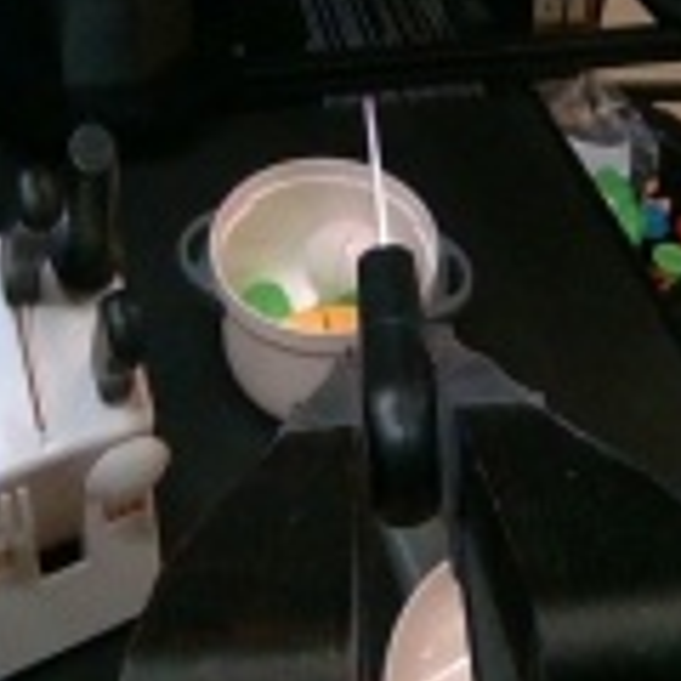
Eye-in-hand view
1. What is the depth value of pixel (65, 87)? Roughly is fine. Answer in a sentence.
From the look of it, pixel (65, 87) is 63 centimeters from the camera.
2. Say the depth of pixel (207, 195). Roughly is fine. Answer in a sentence.
In this image, the depth of pixel (207, 195) is roughly 58 centimeters.
3. what is distance of pixel (139, 530) to the camera
Roughly is fine. Tell me briefly.
The depth of pixel (139, 530) is 36 centimeters.
4. When you look at this photo, can you tell me which of the two, pixel (610, 127) or pixel (2, 150), is positioned farther away from the camera that took it? Answer in a sentence.
Seen from the camera, of pixel (610, 127) and pixel (2, 150) the further one is pixel (610, 127).
5. quick check: pixel (178, 343) or pixel (65, 445) closer to cam? Answer in a sentence.
Between pixel (65, 445) and pixel (178, 343), the nearer to the camera turns out to be pixel (65, 445).
6. What distance separates pixel (139, 530) from pixel (178, 343)? Roughly is fine. Answer in a sentence.
The direct distance between pixel (139, 530) and pixel (178, 343) works out to 14 centimeters.
7. Determine the distance from pixel (65, 87) to pixel (65, 445). Roughly is fine. Tell me briefly.
The distance from pixel (65, 87) to pixel (65, 445) is 38 centimeters.
